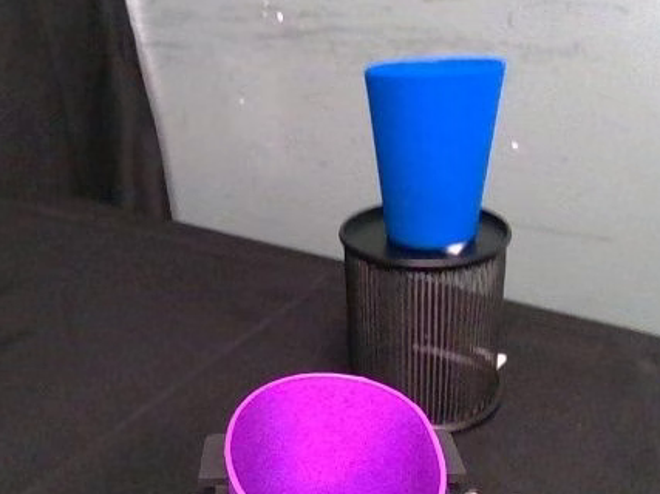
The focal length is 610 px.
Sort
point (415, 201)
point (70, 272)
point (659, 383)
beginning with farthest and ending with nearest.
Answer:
point (70, 272), point (659, 383), point (415, 201)

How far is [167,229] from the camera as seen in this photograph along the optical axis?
612mm

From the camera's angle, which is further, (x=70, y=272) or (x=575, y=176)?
(x=575, y=176)

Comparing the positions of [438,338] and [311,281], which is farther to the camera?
[311,281]

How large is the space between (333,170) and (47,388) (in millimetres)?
560

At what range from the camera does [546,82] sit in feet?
2.12

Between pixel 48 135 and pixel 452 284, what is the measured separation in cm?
79.5

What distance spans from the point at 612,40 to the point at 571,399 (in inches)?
15.85

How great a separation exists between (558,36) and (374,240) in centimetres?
43.0

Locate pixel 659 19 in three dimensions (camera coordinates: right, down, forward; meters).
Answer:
(0.294, -0.205, 0.571)

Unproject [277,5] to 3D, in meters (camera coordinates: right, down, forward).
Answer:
(-0.071, -0.322, 0.812)

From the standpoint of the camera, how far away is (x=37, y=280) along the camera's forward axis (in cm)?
51.4

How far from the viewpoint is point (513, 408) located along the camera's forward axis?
13.20 inches

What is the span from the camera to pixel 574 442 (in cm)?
30.8

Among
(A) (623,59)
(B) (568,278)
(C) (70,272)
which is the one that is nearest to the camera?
(C) (70,272)

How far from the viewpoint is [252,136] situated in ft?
3.03

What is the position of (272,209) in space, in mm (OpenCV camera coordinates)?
(-91, -59, 953)

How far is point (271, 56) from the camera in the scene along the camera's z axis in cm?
84.8

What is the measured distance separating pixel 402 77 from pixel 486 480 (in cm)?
18.7

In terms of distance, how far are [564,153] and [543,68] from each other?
0.299 ft

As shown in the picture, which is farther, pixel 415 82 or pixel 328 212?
pixel 328 212

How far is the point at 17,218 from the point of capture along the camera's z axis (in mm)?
669

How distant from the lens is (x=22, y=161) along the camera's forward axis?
86.6 centimetres
